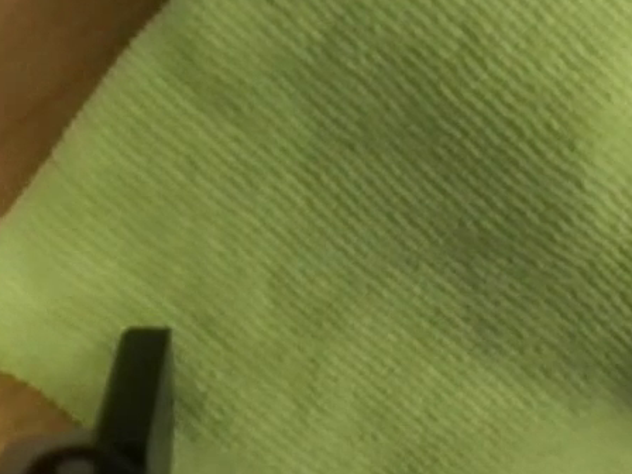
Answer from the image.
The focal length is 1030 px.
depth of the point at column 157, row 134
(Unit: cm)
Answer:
15.0
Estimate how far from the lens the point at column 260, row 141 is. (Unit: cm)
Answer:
15.2
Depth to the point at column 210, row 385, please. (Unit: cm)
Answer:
16.4
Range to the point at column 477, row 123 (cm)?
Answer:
15.1
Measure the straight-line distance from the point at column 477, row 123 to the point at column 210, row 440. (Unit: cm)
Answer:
6.6
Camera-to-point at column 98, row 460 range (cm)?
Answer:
11.5
